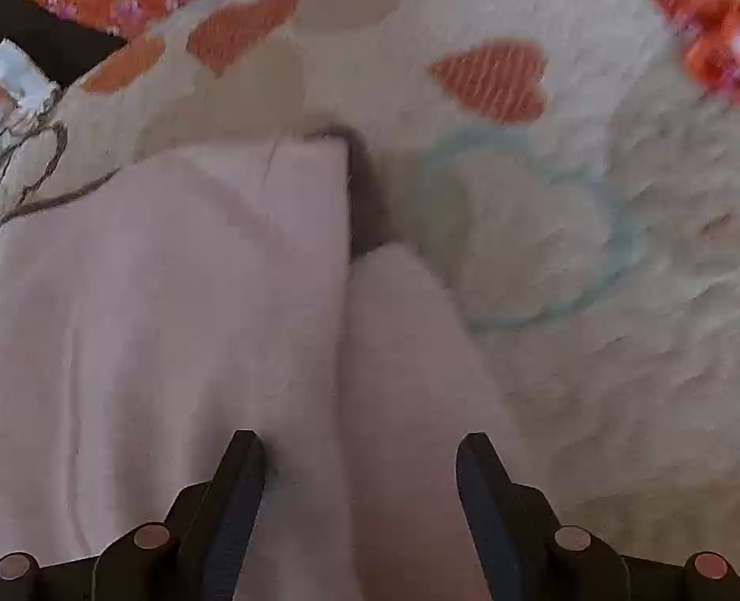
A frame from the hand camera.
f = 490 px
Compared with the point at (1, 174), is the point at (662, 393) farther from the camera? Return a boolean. False
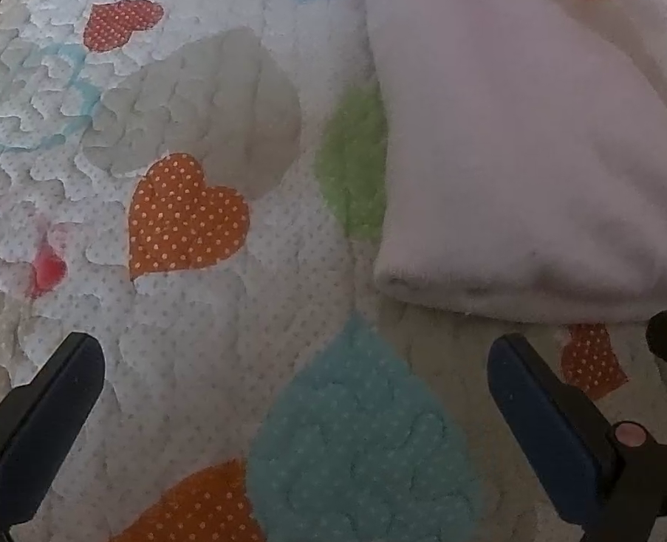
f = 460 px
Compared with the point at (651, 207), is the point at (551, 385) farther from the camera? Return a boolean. False
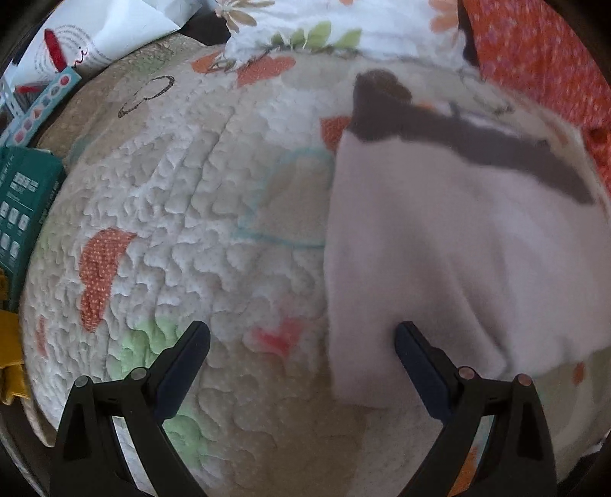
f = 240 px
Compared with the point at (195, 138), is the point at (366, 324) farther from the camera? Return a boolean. False
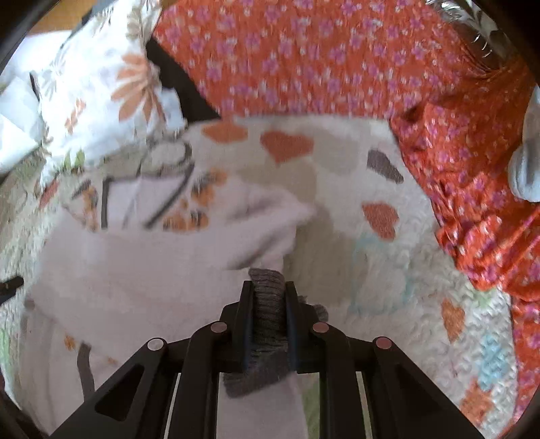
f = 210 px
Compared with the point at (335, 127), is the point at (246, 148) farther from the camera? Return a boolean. False
